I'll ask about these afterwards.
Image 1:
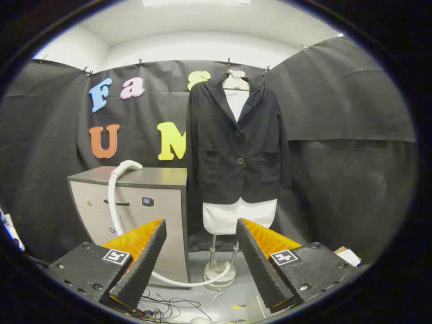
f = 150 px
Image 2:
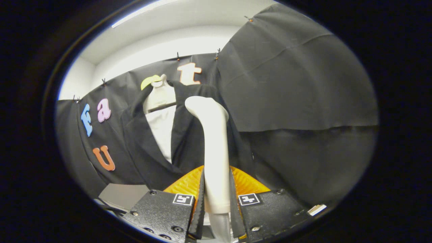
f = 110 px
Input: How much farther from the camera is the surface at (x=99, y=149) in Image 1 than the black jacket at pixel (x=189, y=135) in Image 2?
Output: 56 centimetres
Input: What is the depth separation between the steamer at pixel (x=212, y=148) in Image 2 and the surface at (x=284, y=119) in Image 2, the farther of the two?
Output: 30 centimetres
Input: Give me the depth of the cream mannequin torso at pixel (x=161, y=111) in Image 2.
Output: 32 centimetres
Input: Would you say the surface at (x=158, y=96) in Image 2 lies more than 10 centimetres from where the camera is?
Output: yes
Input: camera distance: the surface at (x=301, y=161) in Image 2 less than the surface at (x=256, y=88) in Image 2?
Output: yes
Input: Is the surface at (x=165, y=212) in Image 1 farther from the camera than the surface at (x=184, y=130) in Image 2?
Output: yes
